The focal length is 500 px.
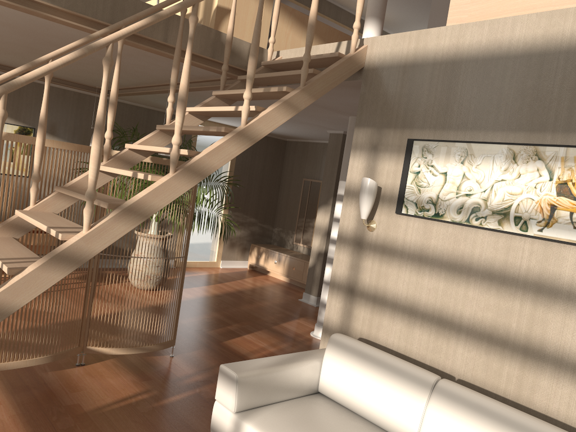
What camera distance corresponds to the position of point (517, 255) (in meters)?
2.66

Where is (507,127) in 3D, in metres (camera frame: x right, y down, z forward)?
(1.21, -0.49, 2.75)

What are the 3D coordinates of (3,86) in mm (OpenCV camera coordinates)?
(-1203, -545, 2106)

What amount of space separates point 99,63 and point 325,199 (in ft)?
10.9

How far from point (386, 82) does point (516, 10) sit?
2.86 ft

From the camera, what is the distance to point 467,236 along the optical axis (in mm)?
2881

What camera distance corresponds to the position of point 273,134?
8.57m

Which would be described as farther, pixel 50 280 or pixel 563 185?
pixel 563 185

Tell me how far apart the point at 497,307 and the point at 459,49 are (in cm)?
153

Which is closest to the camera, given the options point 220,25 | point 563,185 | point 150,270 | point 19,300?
point 19,300

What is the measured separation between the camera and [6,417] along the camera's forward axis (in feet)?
9.52

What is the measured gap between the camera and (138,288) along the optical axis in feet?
20.5

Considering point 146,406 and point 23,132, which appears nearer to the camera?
point 146,406

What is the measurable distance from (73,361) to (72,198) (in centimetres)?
138

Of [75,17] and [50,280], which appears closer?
[50,280]

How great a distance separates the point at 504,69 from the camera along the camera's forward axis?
2.79 meters

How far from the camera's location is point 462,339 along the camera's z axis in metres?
2.86

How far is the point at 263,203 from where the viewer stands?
8994mm

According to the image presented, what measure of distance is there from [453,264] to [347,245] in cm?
83

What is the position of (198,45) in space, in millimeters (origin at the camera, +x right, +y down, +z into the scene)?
(-691, -1314, 3840)

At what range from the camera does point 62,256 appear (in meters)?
2.36

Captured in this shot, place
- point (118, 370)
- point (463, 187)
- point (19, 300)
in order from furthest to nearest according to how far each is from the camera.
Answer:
point (118, 370) → point (463, 187) → point (19, 300)

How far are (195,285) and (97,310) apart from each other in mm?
1912
